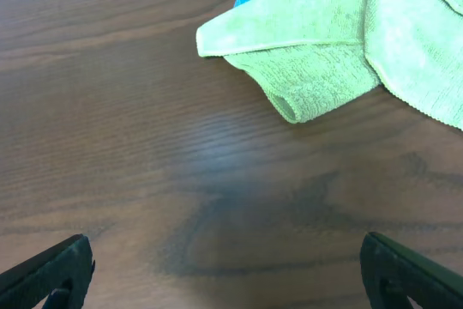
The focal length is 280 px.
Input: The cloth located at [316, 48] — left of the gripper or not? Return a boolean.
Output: False
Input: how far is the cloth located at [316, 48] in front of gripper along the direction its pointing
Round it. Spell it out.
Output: Seventeen centimetres
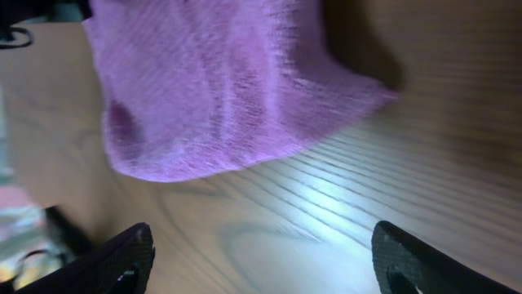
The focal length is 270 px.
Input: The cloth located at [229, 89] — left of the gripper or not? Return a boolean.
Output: True
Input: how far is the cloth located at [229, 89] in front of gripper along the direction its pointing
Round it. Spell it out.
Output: Eleven centimetres
